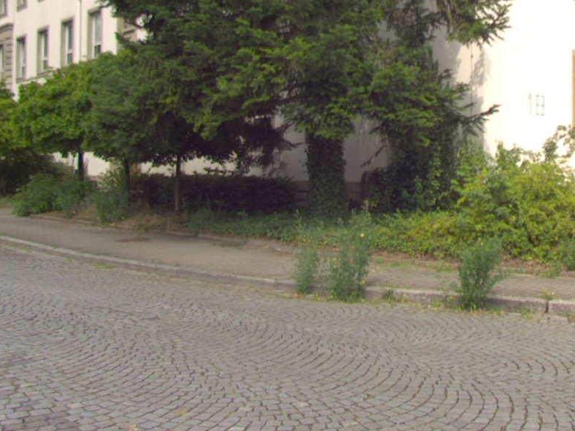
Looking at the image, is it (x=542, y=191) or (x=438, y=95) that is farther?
(x=438, y=95)

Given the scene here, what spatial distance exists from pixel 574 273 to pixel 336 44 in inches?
185

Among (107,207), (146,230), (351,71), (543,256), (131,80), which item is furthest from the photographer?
(107,207)

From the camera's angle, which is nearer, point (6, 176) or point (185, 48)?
point (185, 48)

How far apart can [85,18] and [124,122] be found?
1935 cm

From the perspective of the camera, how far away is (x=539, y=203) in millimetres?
10842

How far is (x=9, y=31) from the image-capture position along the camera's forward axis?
38.6 metres

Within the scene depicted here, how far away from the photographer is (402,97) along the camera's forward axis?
11689 mm

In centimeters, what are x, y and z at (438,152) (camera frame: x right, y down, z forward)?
(332, -133, 1578)

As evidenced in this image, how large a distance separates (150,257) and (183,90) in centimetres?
292

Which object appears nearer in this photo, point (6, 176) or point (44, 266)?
point (44, 266)

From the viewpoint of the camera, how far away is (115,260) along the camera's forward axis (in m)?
13.0

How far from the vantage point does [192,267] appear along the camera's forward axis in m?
11.7

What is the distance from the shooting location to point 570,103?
54.6 ft

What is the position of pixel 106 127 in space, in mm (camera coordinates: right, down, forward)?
(-3357, -1638, 14266)

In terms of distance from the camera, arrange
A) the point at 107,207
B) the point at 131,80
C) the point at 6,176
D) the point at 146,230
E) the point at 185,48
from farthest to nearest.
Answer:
1. the point at 6,176
2. the point at 107,207
3. the point at 146,230
4. the point at 131,80
5. the point at 185,48

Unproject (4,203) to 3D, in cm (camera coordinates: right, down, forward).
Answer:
(-1009, -52, 2810)

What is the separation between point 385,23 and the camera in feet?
40.7

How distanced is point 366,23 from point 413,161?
5.65 meters

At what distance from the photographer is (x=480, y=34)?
11849 millimetres

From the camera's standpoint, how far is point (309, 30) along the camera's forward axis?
39.5 ft

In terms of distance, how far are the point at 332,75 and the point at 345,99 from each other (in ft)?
1.49

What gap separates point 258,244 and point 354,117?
10.6ft
